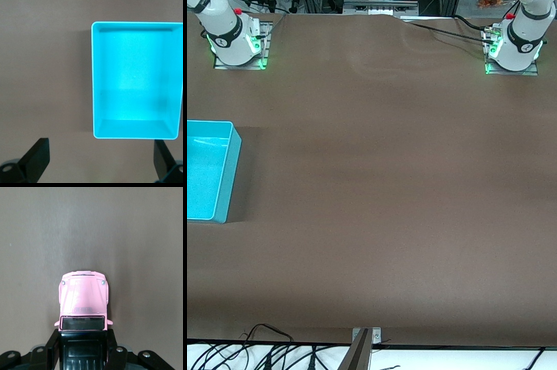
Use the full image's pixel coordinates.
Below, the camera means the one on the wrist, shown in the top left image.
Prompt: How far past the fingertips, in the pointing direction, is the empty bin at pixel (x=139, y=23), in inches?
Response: It's 11.5 in.

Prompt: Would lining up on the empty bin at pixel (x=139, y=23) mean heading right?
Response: Yep

